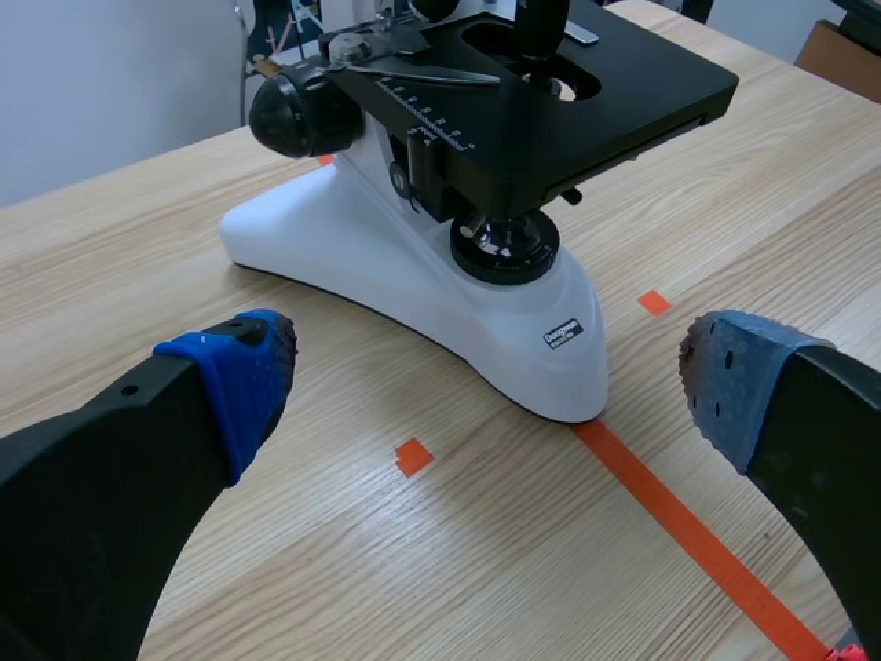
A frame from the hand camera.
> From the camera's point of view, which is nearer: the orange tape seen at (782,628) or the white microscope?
It looks like the white microscope is nearer.
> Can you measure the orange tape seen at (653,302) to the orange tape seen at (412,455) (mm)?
Around 214 millimetres, point to point.
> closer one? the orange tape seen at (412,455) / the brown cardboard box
Looks like the orange tape.
